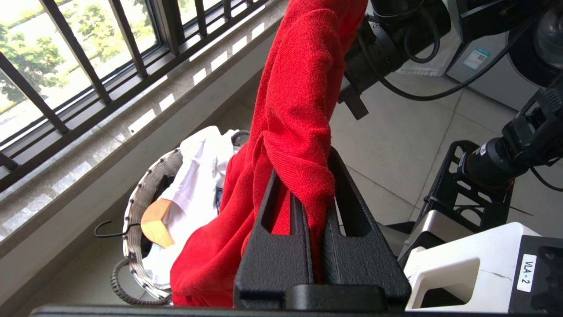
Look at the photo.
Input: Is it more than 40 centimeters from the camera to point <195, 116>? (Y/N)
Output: Y.
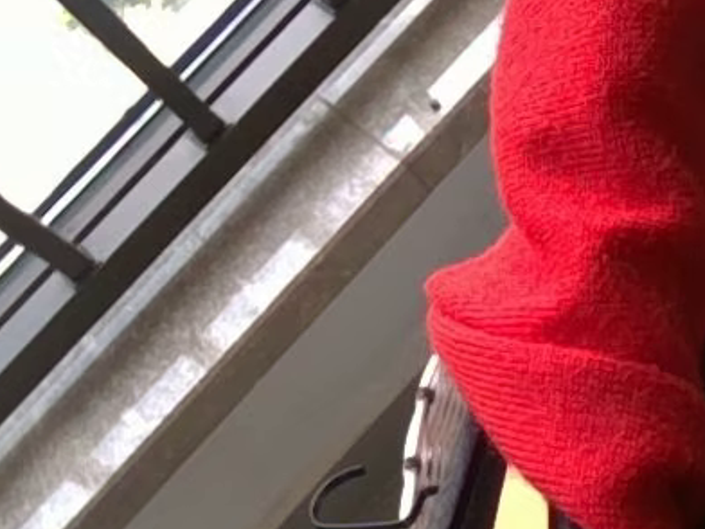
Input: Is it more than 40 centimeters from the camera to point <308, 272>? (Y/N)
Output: Y.
